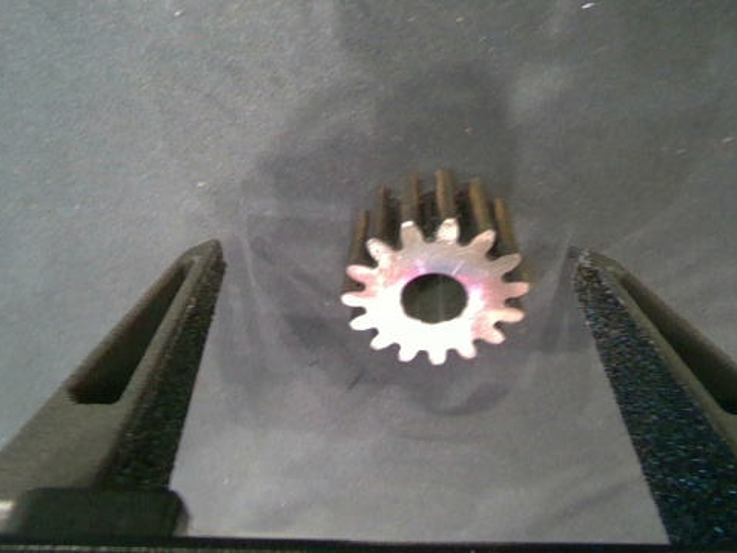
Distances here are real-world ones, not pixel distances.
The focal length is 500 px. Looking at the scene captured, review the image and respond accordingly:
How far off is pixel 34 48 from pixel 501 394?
160mm

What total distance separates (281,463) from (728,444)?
6.39 inches

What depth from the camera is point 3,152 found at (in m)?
0.124

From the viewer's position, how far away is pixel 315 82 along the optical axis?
11.0cm

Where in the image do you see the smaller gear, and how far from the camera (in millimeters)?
(438,297), 116 millimeters

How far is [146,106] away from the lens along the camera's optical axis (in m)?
0.115

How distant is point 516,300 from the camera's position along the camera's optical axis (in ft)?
0.376

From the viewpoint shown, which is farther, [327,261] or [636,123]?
[327,261]

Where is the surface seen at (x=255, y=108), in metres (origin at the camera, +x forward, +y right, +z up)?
(0.114, -0.026, 0.039)

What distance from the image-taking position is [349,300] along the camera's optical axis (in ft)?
0.365

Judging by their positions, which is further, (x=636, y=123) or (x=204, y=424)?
(x=204, y=424)

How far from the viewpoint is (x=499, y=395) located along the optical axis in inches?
6.62

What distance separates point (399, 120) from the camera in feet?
0.374

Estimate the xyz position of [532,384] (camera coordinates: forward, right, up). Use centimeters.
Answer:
(16.4, 5.3, -3.5)

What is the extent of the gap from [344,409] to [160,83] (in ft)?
0.390

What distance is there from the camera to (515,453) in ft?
0.615

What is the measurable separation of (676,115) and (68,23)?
0.440ft

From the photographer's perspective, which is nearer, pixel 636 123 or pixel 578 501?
pixel 636 123
